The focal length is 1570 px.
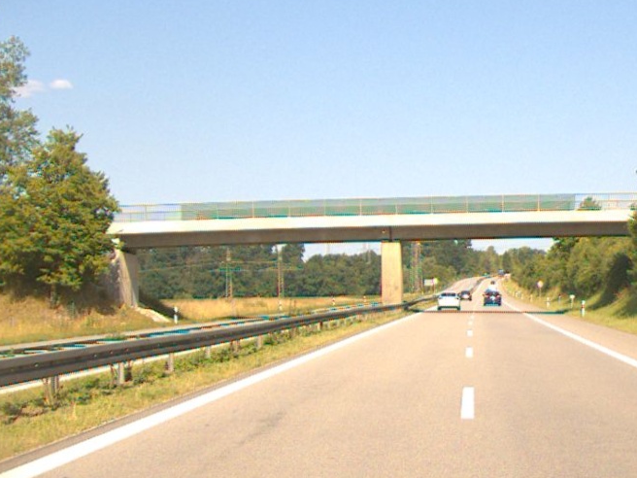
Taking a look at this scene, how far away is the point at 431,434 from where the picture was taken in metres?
16.6

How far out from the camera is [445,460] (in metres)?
14.0

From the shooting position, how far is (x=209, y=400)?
71.5 ft

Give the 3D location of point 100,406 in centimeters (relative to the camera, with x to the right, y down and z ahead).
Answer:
(-270, 201, 2021)

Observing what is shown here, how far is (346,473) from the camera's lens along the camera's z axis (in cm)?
1310

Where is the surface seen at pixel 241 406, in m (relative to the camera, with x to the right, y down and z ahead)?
(-0.99, 2.07, 20.66)

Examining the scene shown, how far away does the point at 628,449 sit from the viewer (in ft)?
48.8

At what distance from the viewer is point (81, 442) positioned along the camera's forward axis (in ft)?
51.8

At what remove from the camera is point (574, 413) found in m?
19.3

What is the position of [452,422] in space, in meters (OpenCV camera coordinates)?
(1.54, 2.02, 18.08)

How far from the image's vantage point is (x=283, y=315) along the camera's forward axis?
4424 centimetres

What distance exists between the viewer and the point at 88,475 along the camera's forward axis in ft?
43.3
